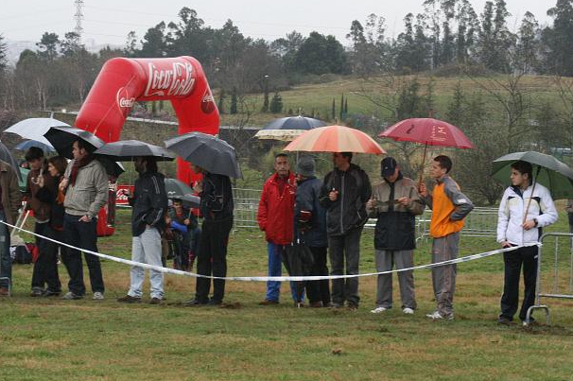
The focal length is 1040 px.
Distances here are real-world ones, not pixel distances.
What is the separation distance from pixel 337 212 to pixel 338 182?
352 mm

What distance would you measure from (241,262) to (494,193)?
17803 millimetres

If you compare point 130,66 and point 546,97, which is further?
point 546,97

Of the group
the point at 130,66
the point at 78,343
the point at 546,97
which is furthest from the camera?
the point at 546,97

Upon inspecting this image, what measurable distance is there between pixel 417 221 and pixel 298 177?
602 inches

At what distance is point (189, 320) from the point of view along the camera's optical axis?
11.1 m

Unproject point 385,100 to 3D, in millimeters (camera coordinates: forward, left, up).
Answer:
(52801, -5025, 4568)

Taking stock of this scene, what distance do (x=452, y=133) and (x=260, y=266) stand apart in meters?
9.01

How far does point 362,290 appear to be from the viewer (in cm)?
1596

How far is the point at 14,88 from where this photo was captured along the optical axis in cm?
6624

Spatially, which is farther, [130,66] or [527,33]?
[527,33]

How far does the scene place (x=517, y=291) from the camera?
11454 mm

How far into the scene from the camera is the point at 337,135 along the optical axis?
11975 millimetres

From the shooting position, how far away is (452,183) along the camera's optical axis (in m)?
11.8

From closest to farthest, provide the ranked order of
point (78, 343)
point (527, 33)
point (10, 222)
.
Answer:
point (78, 343) < point (10, 222) < point (527, 33)

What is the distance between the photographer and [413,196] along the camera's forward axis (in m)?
11.9

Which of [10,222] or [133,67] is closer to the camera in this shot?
[10,222]

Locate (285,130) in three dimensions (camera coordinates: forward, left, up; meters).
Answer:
(15.02, 0.02, 0.86)

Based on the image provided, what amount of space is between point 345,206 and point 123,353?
404 cm

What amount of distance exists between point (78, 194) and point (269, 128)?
360 cm

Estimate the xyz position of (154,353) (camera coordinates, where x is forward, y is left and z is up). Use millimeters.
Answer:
(9057, 1150, -1418)

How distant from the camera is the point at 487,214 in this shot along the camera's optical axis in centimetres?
2766

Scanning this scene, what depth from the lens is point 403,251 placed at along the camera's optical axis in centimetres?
1207
